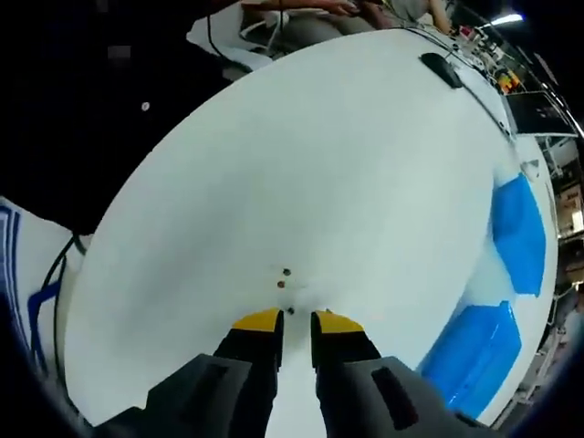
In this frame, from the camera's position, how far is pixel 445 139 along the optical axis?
167 mm

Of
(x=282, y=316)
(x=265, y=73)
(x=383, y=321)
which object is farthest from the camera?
(x=265, y=73)

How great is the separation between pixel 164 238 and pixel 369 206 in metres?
0.163

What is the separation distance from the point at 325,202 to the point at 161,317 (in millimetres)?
161

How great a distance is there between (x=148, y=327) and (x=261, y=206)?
146 mm

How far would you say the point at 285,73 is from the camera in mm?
170

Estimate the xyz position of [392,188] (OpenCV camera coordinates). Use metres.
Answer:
(0.081, -0.027, 0.146)

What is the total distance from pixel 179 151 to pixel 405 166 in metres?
0.207

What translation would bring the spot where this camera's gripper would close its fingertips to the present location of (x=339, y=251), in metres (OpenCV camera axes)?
(0.020, -0.034, 0.006)

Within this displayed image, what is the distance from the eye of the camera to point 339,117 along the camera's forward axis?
0.521 ft

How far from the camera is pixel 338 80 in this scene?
0.564ft

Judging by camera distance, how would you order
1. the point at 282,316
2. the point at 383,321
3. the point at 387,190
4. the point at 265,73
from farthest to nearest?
the point at 265,73, the point at 387,190, the point at 383,321, the point at 282,316

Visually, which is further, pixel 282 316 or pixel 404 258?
pixel 404 258

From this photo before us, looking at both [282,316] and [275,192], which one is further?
[275,192]

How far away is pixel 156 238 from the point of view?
0.127 m

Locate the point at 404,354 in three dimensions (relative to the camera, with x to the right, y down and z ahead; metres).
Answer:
(0.094, 0.115, 0.117)

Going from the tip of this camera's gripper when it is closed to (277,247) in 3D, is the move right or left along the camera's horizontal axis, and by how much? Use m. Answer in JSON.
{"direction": "left", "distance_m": 0.024}

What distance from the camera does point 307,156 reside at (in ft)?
0.484

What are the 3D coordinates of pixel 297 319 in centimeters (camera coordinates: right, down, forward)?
(0.1, 6.9, 12.2)

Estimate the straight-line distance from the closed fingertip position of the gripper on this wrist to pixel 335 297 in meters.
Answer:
0.016

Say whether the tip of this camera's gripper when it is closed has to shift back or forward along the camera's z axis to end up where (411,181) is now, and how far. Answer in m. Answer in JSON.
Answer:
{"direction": "forward", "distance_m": 0.022}

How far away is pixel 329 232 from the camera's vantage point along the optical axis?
136mm

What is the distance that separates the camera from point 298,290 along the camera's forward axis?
126mm

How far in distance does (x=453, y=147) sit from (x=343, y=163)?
6.48 inches

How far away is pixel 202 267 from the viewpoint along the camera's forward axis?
12.5 centimetres

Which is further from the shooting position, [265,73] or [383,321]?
[265,73]

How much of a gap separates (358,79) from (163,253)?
267 mm
